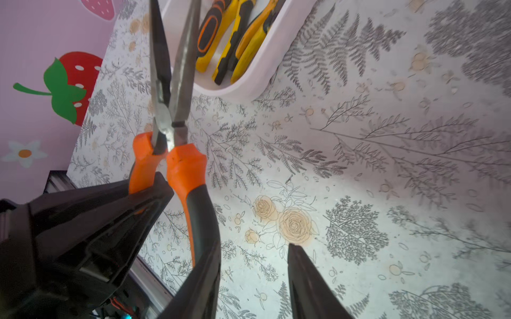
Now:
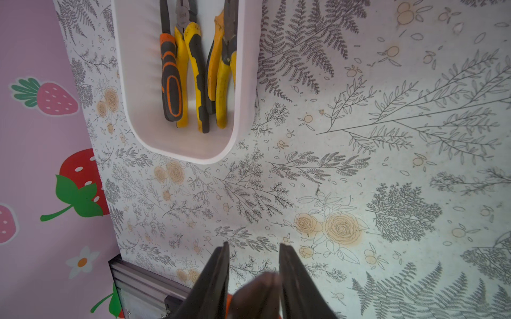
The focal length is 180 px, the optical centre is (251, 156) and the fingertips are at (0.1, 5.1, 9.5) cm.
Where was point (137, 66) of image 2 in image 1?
out of view
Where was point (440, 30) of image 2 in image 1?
[440, 86]
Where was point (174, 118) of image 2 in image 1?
[197, 53]
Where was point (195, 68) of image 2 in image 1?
[236, 25]
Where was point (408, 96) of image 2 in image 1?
[397, 128]
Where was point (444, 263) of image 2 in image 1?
[372, 296]
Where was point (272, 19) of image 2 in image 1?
[317, 20]
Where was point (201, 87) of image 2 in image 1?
[233, 42]
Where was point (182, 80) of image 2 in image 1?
[220, 31]
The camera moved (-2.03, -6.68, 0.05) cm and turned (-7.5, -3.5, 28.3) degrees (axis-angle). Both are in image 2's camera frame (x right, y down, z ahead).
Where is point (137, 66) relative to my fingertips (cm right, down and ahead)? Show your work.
In image 1: out of view, so can't triangulate
Depth ≈ 22.9 cm
Right of the camera ≈ -14.5 cm
Down from the camera ≈ -10.8 cm
From the fingertips = (right, down, depth) − fingertips = (-14.5, -10.8, 22.9) − (0.1, 5.1, 9.5) = (-14.6, -15.9, 13.4) cm
Would the fingertips close on that exact spot? no
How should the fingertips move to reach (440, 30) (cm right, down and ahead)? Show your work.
In image 1: (440, 86)
Lens distortion: small
Without the rotation = (440, 86) rotated by (7.5, 3.5, -28.3) degrees = (412, -49)
Shift in y = -49 − 30 = -79 px
Pixels from centre = -49 − 156 = -205 px
Depth = (focal length × move down − pixels from centre × move ahead) ÷ shift = (180 × (-6.68) − (-205) × 0.05) ÷ (-79) = (-1202.4 − (-10.25)) ÷ (-79) = -1192.15 ÷ (-79) = 15.1 cm
Right of the camera ≈ 16.0 cm
Down from the camera ≈ -9.9 cm
From the fingertips = (right, down, depth) − fingertips = (16.0, -9.9, 15.1) − (0.1, 5.1, 9.5) = (15.9, -15.0, 5.6) cm
Would the fingertips close on that exact spot? no
